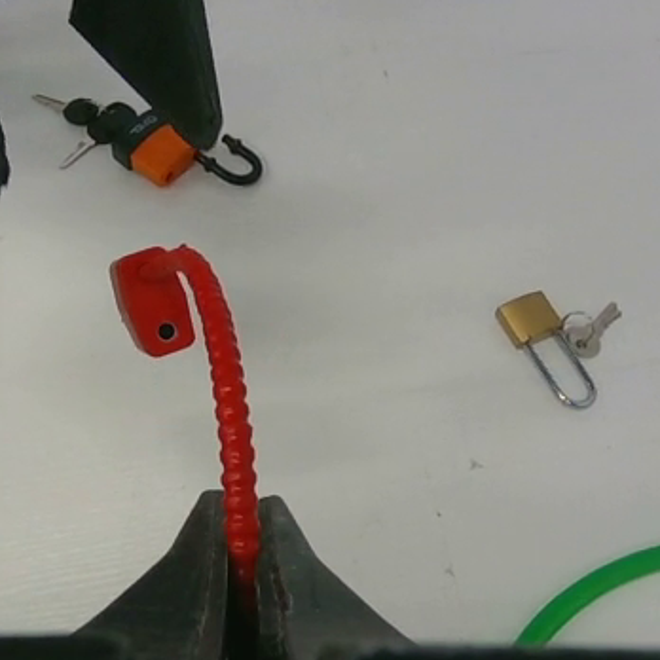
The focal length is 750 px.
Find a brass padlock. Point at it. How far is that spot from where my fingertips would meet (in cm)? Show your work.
Where the fingertips would meet: at (246, 514), depth ≈ 14.9 cm
Brass padlock: at (528, 317), depth ≈ 42.5 cm
Forward = object depth − fingertip depth = 42.5 − 14.9 = 27.6 cm
Right of the fingertips ≈ 16.0 cm
Down from the fingertips ≈ -7.8 cm
Distance = √(forward² + right² + down²) = √(27.6² + 16.0² + (-7.8)²) = 32.8 cm
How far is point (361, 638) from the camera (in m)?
0.079
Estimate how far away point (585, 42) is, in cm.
54.3
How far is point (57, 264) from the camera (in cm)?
46.2
